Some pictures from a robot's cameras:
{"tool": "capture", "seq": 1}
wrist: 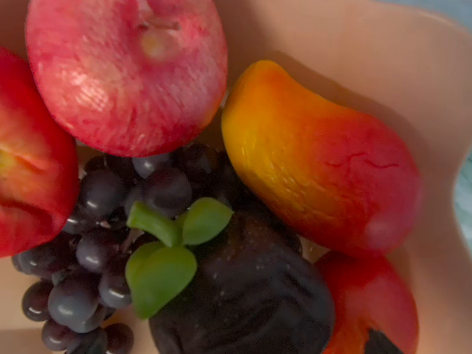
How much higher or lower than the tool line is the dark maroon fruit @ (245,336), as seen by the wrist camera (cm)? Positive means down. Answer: -1.1
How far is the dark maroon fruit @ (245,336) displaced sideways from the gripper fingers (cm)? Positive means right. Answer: +0.4
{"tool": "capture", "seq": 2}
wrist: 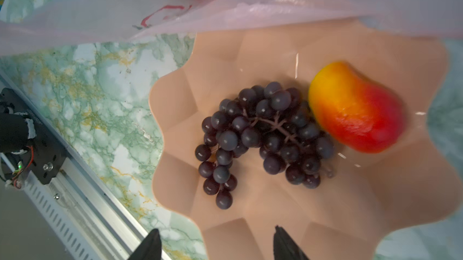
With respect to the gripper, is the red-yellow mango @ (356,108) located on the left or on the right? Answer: right
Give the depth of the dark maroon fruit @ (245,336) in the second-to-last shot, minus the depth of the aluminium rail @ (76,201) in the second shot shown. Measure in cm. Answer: -21.7
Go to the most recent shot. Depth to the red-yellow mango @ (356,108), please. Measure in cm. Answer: 13.8
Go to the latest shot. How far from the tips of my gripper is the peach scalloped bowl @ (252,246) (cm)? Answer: 10.9
